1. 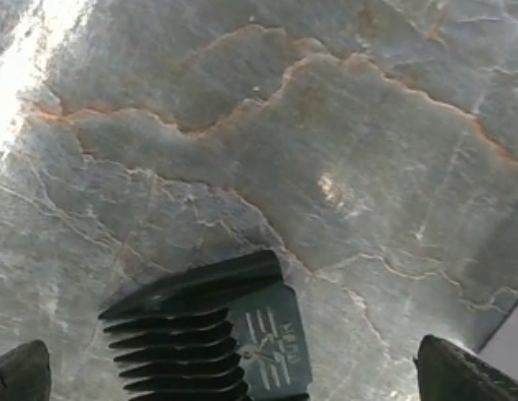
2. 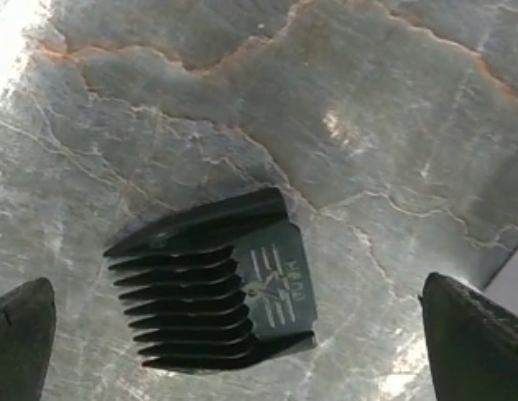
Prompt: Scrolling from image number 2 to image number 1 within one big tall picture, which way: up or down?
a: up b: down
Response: a

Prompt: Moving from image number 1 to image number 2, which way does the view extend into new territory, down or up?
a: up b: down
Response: b

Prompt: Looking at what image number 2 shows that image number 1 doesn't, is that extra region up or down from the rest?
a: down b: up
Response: a

